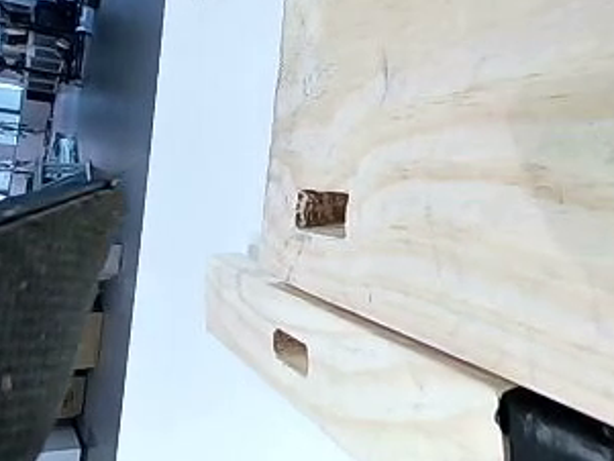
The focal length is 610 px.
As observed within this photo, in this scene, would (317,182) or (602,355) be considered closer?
(602,355)

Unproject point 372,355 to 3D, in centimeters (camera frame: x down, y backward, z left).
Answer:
(2.9, -14.8, -1.6)

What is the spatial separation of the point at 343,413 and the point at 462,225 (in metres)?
0.060

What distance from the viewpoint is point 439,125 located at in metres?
0.136

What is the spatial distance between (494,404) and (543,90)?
0.193ft

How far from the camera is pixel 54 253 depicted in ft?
0.275

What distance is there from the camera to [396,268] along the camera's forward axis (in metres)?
0.149

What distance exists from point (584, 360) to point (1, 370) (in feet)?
0.273

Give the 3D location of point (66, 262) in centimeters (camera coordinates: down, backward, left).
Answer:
(0.4, -8.7, 3.1)

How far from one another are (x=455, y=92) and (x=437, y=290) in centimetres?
4.4

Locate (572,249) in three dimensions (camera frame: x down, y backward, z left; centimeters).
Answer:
(0.4, -10.4, -4.6)

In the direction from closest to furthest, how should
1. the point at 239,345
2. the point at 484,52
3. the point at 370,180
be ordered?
the point at 484,52
the point at 370,180
the point at 239,345

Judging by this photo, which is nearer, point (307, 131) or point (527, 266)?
point (527, 266)

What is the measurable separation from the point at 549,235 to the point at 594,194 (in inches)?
0.46

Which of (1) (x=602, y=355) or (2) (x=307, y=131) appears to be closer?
(1) (x=602, y=355)

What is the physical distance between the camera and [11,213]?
0.076 metres

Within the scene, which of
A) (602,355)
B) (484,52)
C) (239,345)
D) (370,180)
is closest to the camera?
(602,355)

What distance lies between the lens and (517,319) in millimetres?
114

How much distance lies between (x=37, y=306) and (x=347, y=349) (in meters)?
0.091

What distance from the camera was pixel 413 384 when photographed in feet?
0.442

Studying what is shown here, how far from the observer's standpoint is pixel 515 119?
0.116 m

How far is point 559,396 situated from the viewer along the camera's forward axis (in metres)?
0.104

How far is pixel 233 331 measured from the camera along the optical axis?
247 millimetres
